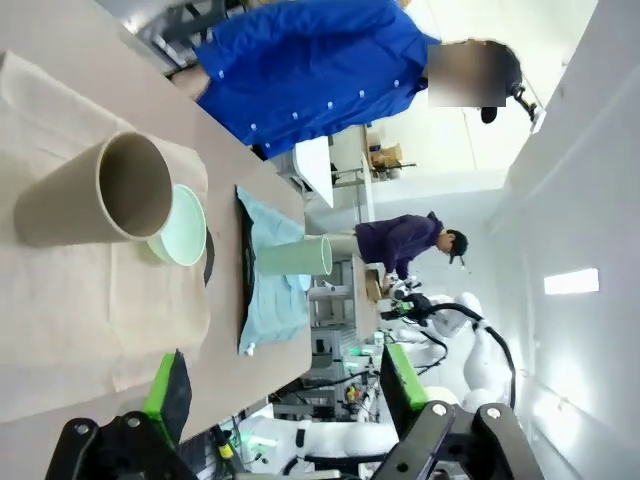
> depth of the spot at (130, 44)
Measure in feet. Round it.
5 ft
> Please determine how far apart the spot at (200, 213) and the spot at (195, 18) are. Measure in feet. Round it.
5 ft
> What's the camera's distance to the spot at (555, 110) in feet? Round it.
8 ft
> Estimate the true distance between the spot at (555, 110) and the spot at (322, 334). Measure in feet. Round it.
9 ft
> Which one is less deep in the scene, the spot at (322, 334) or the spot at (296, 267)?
the spot at (296, 267)
